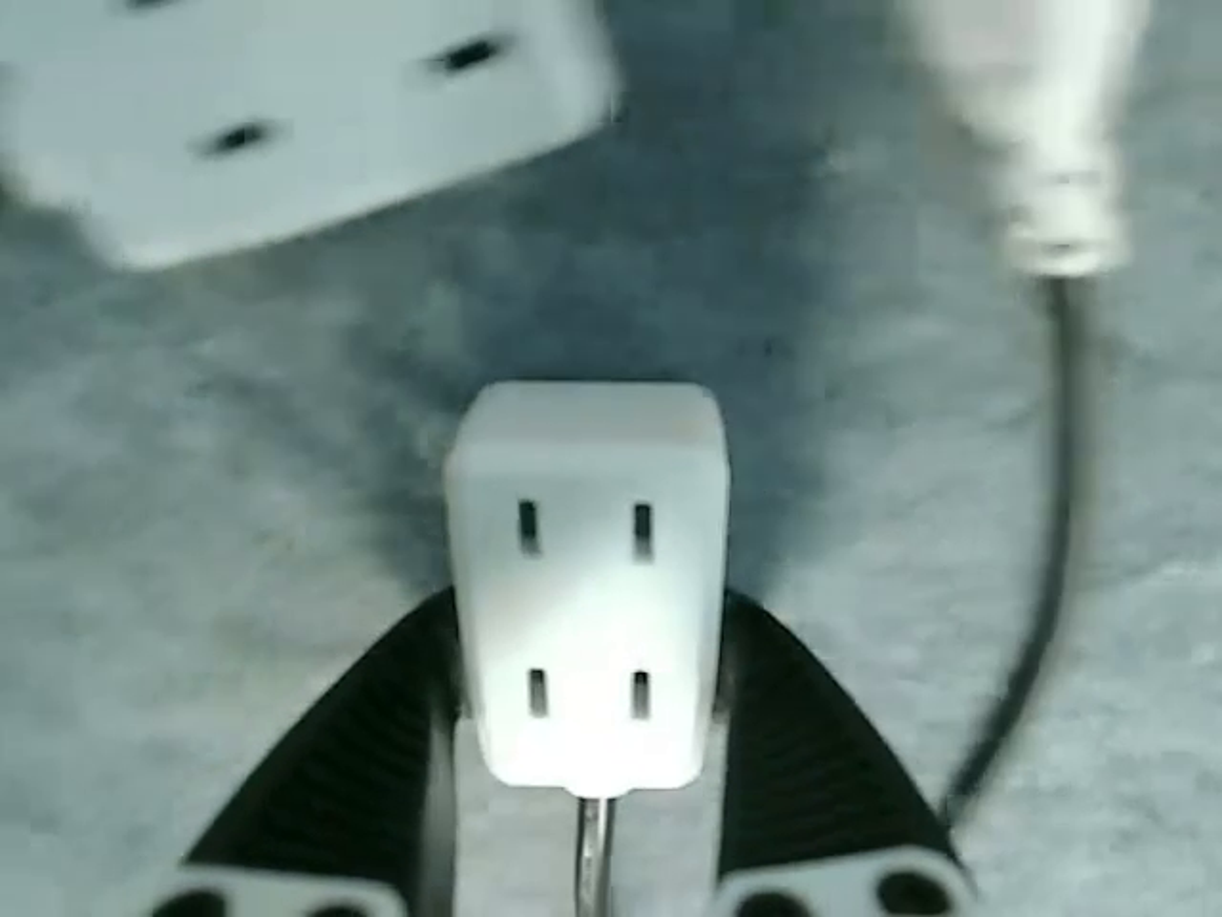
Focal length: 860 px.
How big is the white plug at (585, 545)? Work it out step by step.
True span ≈ 5.3 cm
Opposite edges: (582, 795), (588, 384)
Span in pixels = √((588 - 582)² + (795 - 384)²) = 411 px
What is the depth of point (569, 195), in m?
0.103
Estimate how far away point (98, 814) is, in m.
0.151
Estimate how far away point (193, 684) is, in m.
0.137
